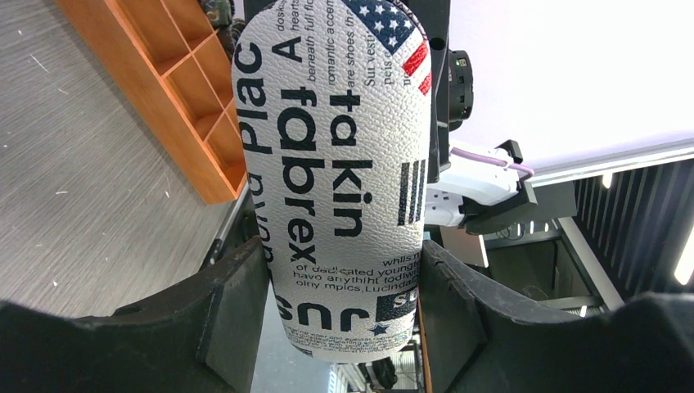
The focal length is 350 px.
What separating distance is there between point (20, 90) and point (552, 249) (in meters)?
4.39

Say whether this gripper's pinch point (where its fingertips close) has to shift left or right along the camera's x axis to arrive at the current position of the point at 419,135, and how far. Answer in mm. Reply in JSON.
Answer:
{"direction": "right", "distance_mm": 25}

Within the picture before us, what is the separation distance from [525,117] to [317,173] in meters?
0.76

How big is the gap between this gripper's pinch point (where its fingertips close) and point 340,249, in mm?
23

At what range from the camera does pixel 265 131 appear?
0.11m

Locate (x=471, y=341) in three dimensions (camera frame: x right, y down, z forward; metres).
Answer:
(0.028, 0.032, 0.079)

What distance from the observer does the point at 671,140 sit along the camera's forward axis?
0.76 meters

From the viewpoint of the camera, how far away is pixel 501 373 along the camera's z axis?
66 mm

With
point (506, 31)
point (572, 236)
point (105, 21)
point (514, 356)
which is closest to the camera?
point (514, 356)

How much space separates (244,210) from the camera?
1.884 ft

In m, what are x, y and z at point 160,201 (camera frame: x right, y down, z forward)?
(-0.216, 0.003, 0.409)

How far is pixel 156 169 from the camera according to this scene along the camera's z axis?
16.26 inches

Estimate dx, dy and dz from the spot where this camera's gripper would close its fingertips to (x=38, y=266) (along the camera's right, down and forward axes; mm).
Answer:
(-238, 35, 124)

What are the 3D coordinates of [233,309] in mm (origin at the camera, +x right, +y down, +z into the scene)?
(-32, 31, 99)

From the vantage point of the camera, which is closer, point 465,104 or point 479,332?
point 479,332

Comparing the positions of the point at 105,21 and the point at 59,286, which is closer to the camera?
the point at 59,286

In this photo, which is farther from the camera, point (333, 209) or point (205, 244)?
point (205, 244)

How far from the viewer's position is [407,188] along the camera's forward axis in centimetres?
11.8

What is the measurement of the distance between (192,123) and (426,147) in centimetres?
45.0

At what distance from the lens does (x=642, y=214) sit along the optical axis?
2.73m

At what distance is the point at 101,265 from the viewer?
32.2 cm

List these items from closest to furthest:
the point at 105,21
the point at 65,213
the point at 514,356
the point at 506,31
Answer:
the point at 514,356 → the point at 65,213 → the point at 105,21 → the point at 506,31

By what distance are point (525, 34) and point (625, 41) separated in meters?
0.18

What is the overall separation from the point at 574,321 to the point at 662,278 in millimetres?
3486

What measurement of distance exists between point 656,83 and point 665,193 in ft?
8.07

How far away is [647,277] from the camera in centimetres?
272.5

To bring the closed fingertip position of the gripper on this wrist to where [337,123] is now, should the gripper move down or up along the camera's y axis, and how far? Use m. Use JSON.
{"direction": "up", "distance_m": 0.040}
